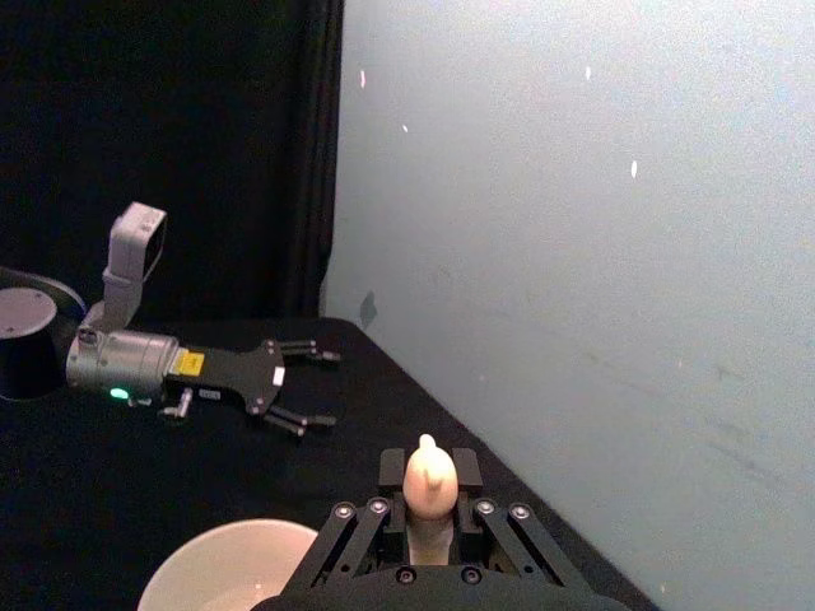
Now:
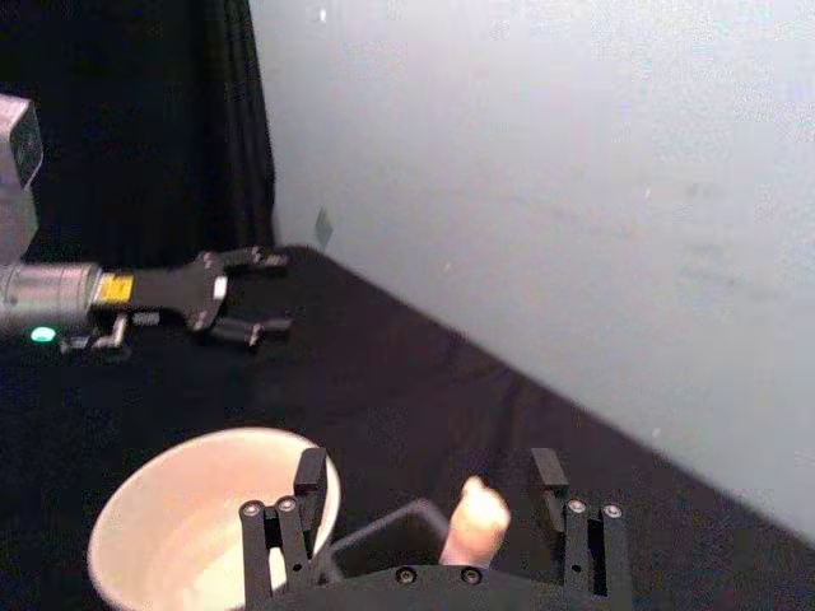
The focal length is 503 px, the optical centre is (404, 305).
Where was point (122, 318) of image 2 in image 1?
[189, 391]
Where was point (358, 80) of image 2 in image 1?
[426, 191]
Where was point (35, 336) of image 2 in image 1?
[113, 393]
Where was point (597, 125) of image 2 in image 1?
[640, 291]
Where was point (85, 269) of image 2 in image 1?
[168, 342]
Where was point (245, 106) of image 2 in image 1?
[316, 185]
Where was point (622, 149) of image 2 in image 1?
[659, 318]
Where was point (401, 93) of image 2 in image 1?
[464, 213]
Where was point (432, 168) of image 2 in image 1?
[481, 285]
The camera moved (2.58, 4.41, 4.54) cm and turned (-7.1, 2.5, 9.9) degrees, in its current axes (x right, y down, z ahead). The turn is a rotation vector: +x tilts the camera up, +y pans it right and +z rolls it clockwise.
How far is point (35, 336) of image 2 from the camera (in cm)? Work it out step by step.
Match in image 1: (113, 393)
Lens distortion: small
Corrected for the turn = (113, 393) rotated by (7.1, -2.5, -9.9) degrees = (104, 382)
Parallax in x = 104 - 35 = 69 px
Pixels from centre = 104 - 404 = -300 px
Depth = (focal length × move right - pixels from centre × move ahead) / parallax = (503 × 2.58 - (-300) × 4.54) / 69 = (1297.74 - (-1362)) / 69 = 2659.74 / 69 = 38.5 cm
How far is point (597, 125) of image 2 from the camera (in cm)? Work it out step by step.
Match in image 1: (640, 291)
Lens distortion: small
Corrected for the turn = (640, 291) rotated by (7.1, -2.5, -9.9) degrees = (606, 191)
Parallax in y = 191 - 125 = 66 px
Pixels from centre = 191 - 305 = -114 px
Depth = (focal length × move down - pixels from centre × move ahead) / parallax = (503 × 4.41 - (-114) × 4.54) / 66 = (2218.23 - (-517.56)) / 66 = 2735.79 / 66 = 41.5 cm
